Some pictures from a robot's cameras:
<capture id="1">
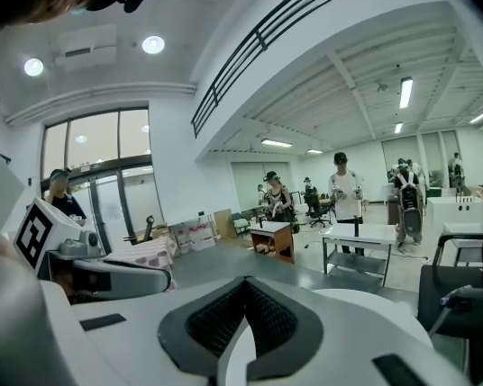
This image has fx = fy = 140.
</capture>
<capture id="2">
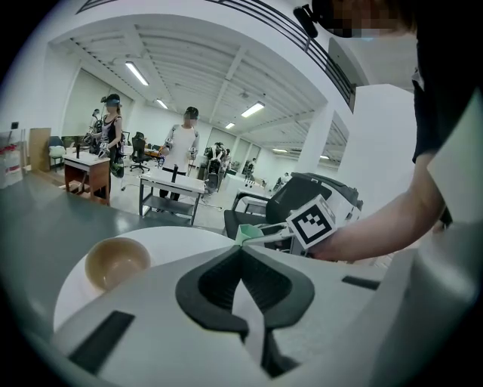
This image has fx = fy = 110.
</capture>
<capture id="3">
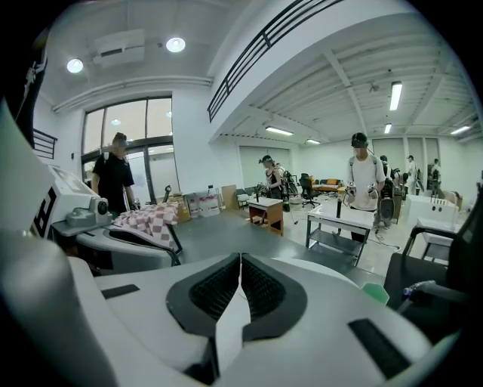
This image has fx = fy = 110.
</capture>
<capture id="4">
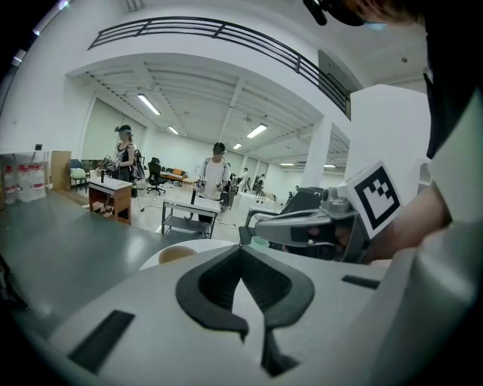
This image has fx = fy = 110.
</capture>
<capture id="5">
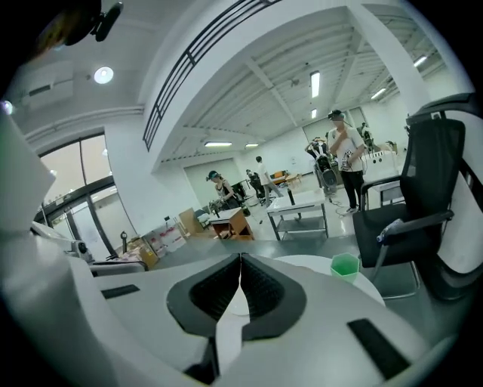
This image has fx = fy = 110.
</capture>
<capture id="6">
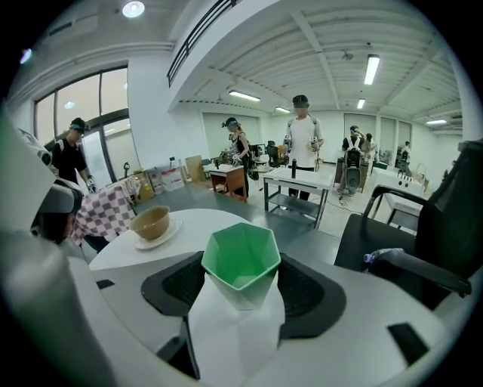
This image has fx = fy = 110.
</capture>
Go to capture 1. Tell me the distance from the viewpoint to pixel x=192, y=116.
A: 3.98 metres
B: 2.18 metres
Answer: A
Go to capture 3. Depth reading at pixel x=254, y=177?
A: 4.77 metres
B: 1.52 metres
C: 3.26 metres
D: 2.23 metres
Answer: A
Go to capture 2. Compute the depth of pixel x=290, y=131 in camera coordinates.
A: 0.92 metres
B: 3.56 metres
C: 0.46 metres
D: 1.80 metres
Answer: B
